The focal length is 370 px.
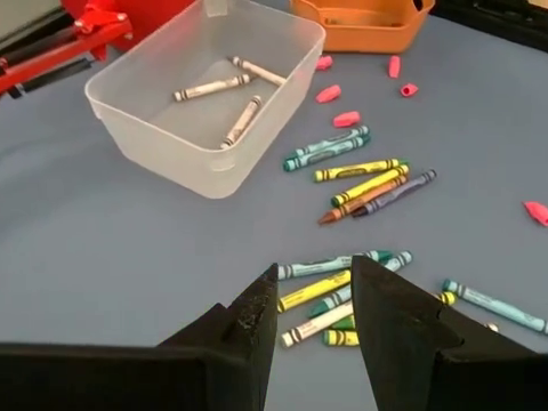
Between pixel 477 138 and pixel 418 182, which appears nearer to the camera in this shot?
pixel 418 182

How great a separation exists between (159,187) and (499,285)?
0.273 m

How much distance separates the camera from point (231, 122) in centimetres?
34.9

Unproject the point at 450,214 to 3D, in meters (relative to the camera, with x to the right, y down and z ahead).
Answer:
(0.147, 0.007, 0.307)

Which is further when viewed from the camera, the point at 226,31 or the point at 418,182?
the point at 226,31

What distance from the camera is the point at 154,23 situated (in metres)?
0.357

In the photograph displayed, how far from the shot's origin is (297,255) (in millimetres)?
276

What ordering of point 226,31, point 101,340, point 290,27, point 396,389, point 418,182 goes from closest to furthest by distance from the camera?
point 396,389 → point 101,340 → point 418,182 → point 290,27 → point 226,31

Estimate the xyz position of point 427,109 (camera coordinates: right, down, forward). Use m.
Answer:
(0.158, -0.099, 0.381)

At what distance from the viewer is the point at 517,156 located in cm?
35.1

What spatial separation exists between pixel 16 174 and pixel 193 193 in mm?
146

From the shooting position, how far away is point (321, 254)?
0.277 m

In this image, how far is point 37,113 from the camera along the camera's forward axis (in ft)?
1.111

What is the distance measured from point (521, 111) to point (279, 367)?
364 mm

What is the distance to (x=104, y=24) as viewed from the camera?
12.35 inches

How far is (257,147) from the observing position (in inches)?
11.74

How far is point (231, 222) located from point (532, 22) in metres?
0.465

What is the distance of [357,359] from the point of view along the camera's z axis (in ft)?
0.775

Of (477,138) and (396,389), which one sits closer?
(396,389)

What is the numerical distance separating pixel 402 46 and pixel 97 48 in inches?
12.58

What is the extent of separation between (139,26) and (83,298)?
266mm

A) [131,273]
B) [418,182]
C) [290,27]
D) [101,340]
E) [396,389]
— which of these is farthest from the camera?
[290,27]

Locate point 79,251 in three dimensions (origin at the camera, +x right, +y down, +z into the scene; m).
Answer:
(-0.140, 0.033, 0.264)
